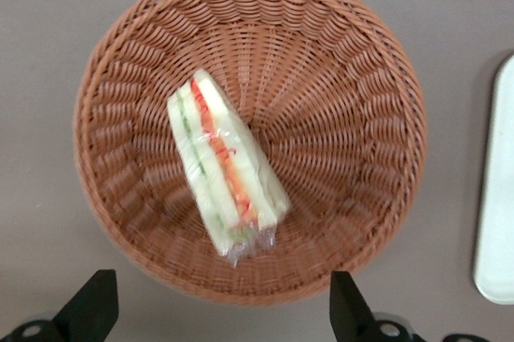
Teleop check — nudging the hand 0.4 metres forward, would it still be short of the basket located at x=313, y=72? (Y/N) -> N.
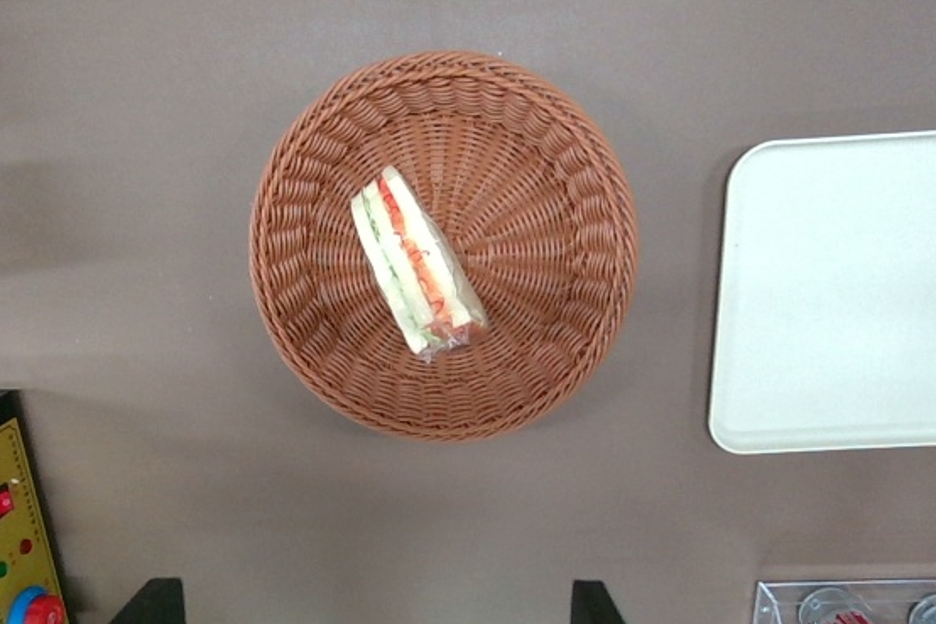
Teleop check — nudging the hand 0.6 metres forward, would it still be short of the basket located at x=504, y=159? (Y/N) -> N.
